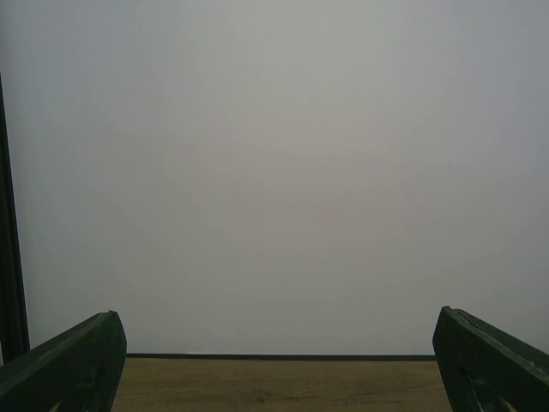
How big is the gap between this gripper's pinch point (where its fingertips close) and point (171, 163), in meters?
0.505

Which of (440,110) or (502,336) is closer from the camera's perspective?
(502,336)

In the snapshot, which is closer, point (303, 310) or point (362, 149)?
point (362, 149)

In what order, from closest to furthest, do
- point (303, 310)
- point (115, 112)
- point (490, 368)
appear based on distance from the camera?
point (490, 368), point (115, 112), point (303, 310)

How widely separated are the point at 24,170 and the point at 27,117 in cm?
8.4

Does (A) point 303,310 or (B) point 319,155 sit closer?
(B) point 319,155

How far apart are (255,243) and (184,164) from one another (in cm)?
18.5

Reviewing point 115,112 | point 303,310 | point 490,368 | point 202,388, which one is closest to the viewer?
point 490,368

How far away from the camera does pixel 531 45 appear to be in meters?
0.577

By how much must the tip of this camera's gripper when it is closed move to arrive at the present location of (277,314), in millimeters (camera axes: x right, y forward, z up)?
(-2, 557, -170)

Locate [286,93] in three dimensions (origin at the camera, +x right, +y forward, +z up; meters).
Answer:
(0.015, 0.550, 0.188)

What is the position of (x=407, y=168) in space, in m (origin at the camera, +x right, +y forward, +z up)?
(0.235, 0.607, 0.073)

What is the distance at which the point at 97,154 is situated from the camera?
0.538m

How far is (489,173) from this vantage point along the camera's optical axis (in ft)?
2.067

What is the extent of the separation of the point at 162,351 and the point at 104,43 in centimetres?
54.5

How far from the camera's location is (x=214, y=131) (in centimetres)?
55.1

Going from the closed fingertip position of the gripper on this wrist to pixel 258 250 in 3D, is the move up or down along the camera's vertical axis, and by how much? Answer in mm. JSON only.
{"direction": "down", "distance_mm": 40}

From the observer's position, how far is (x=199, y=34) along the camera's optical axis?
0.513m

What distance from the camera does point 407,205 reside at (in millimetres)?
626

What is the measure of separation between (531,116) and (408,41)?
0.278m

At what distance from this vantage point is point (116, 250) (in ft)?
1.910

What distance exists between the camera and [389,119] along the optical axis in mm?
580

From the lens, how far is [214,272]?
614mm

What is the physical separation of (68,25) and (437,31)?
1.896 feet

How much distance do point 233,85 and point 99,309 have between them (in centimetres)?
46.3

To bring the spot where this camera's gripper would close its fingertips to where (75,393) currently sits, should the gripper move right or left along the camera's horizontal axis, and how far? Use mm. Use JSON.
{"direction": "left", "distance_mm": 49}

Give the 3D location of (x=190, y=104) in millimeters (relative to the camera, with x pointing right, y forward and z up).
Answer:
(-139, 536, 167)
